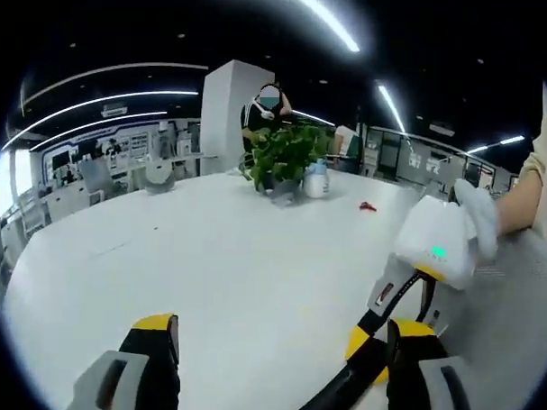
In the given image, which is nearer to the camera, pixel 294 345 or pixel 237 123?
pixel 294 345

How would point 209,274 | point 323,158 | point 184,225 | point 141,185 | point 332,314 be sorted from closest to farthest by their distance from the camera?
1. point 332,314
2. point 209,274
3. point 184,225
4. point 323,158
5. point 141,185

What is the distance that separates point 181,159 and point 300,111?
2.693 m

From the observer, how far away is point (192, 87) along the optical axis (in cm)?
328.0

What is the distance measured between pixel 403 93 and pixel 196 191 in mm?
4120

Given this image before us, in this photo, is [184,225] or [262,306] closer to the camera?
[262,306]

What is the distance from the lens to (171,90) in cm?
313.2

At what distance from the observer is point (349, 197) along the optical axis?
771mm

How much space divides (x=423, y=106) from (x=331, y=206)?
423.2cm

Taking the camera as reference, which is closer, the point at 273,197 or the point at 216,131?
the point at 273,197

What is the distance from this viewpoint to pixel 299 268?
32.5cm

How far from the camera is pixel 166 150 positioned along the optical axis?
2607 millimetres

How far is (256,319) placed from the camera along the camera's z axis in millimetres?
217

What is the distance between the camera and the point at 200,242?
39.4cm

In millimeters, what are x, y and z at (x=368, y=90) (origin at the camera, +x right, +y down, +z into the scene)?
(1877, -2427, 3054)

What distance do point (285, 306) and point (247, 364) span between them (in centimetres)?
10.4

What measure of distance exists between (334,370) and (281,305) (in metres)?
0.121

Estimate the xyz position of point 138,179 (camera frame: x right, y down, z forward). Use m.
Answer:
(-1.715, -0.366, 1.961)

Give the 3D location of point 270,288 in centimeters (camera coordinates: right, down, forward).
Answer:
(-0.5, 12.9, 27.5)

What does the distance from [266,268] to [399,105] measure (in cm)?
434.4

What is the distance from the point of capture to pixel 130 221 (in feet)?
1.595

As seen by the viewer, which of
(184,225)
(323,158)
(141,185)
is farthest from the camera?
(141,185)

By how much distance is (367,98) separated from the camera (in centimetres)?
318.8
